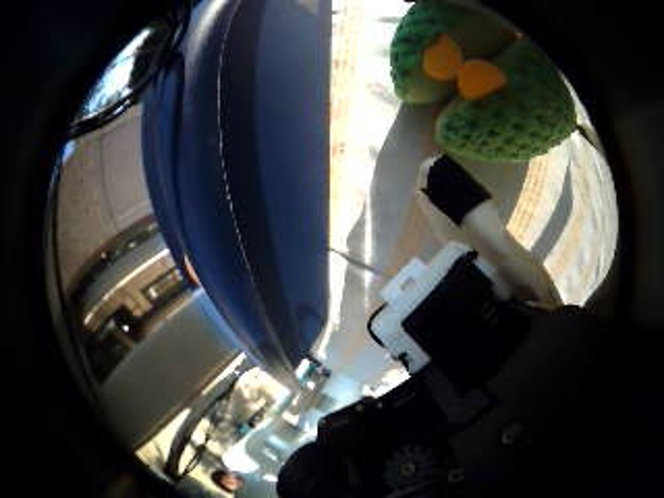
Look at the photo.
The surface at (322,250) is farther from the camera than the surface at (277,214) by 2.3 inches.
The surface at (353,175) and the surface at (293,171) are 1.8 inches apart.
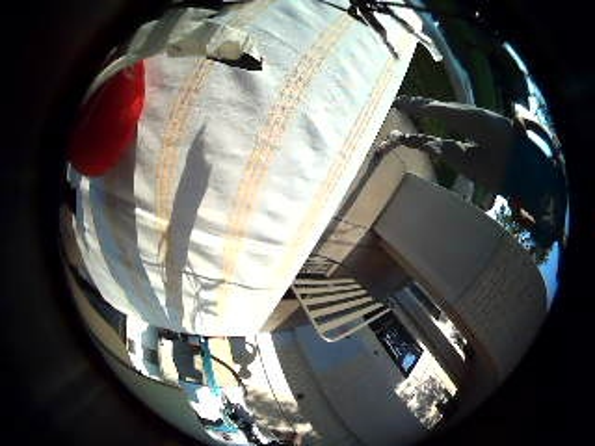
The surface at (285,199) and the surface at (276,216) are 0.7 inches apart.
